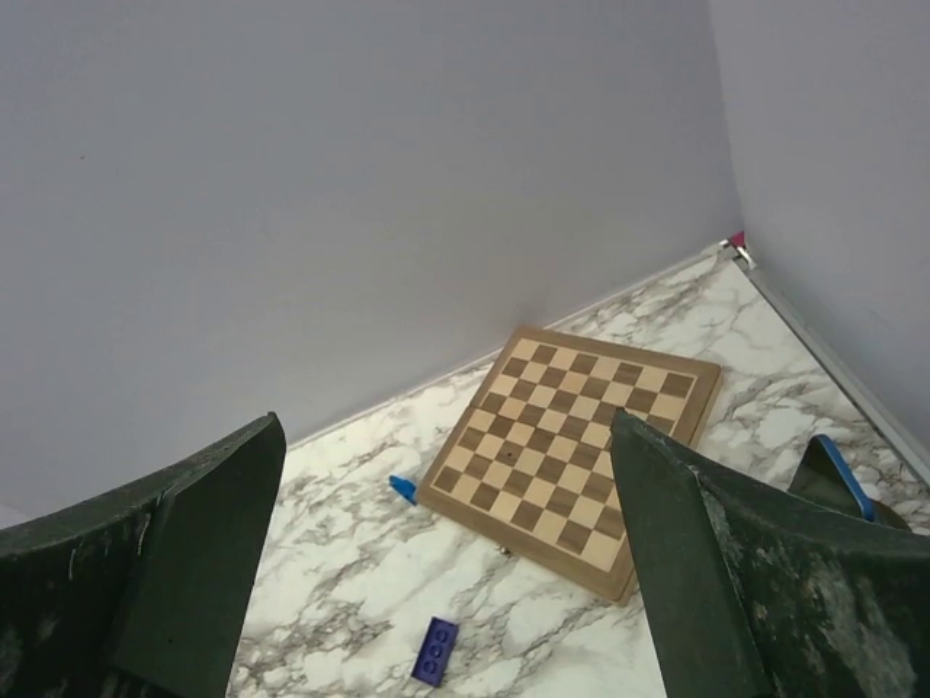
How far laterally do the gripper fingers have to travel to be aligned with the phone near (x=824, y=480) (cm)? Answer: right 26.8 centimetres
How far is the phone near (x=824, y=480) in front of your fingers, counting only the gripper's forward direction (cm)? Answer: 11.2 centimetres
